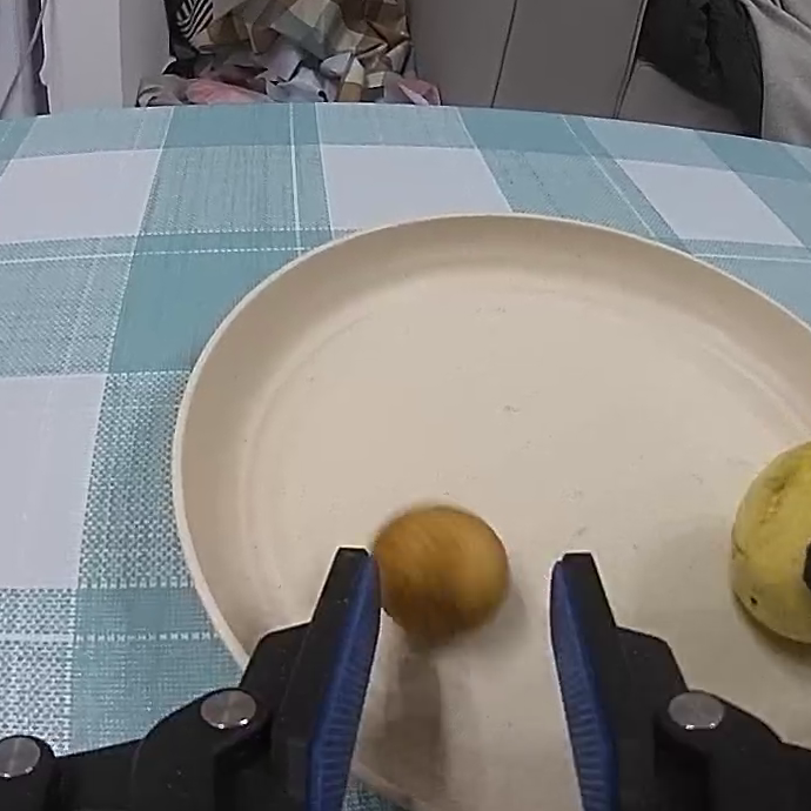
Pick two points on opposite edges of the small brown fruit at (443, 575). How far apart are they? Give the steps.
Real span ~ 2.9 cm
Opposite edges: (410, 506), (470, 632)
Apparent span = sqrt((470 - 410)**2 + (632 - 506)**2) = 140 px
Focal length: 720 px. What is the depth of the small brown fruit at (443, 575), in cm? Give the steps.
Distance = focal length * real span / apparent span = 720 * 2.9 / 140 = 14.9 cm
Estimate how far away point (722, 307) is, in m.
0.232
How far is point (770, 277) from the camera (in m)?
0.295
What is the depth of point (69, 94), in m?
0.926
